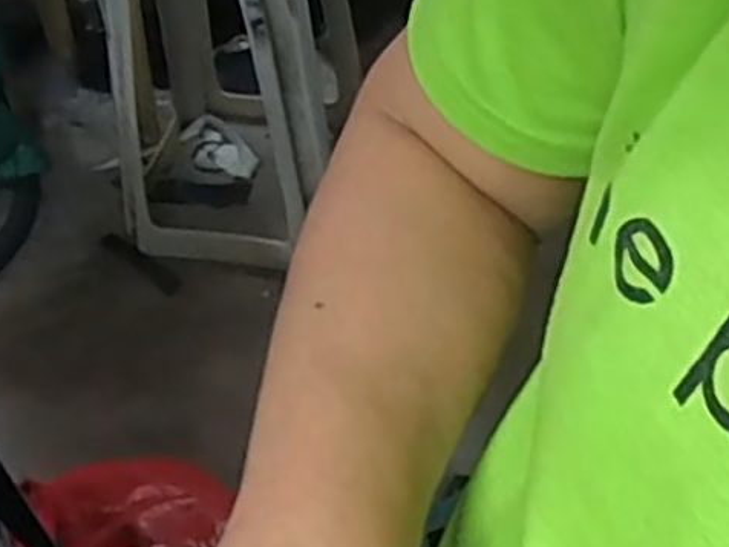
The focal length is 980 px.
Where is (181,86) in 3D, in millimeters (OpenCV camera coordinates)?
(-319, -322, 1627)

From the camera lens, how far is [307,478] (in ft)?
0.926

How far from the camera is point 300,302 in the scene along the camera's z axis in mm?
328

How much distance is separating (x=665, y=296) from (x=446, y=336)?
0.112 metres

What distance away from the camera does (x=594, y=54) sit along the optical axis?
0.273 metres

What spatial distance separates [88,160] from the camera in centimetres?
161.5

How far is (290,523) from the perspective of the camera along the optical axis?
0.276 m

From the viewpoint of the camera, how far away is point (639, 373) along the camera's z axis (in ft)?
0.746

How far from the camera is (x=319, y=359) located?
1.013 feet

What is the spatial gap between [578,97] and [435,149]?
0.241ft

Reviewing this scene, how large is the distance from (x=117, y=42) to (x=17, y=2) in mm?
582

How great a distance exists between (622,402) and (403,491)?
8.0 centimetres

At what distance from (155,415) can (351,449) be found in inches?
38.87

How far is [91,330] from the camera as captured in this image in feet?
4.479

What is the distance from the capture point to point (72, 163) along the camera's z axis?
1.603 metres

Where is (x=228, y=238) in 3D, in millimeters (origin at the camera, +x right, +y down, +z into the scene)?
(-205, -55, 1436)

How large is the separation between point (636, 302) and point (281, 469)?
0.382ft

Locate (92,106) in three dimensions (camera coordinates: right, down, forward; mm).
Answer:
(-495, -302, 1698)
